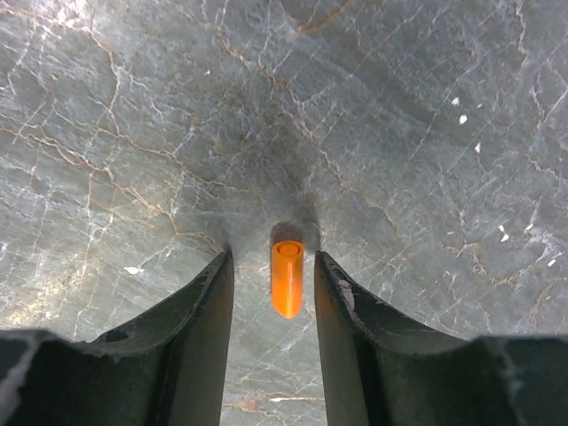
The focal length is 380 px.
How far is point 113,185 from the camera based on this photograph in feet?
0.421

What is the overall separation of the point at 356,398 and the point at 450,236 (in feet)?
0.349

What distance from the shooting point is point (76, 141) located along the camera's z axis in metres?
0.119

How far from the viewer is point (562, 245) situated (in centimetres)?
16.6

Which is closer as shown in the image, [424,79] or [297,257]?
[424,79]

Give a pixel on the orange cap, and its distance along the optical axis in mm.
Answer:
(287, 278), 145 mm

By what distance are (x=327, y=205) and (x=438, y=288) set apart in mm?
71

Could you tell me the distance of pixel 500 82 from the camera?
0.407 feet

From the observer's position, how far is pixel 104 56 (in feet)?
0.351

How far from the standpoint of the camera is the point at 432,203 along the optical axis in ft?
0.480

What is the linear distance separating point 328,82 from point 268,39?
22mm

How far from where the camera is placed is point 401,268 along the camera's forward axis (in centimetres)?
16.3

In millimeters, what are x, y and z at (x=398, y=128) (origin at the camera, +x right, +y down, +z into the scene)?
(38, -28, 128)

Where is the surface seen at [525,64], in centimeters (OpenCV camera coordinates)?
(7.6, -4.7, 12.2)

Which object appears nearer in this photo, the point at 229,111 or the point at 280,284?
the point at 229,111

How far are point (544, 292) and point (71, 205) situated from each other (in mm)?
206

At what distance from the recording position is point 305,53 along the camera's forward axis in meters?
0.112

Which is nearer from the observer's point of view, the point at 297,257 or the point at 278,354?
the point at 297,257
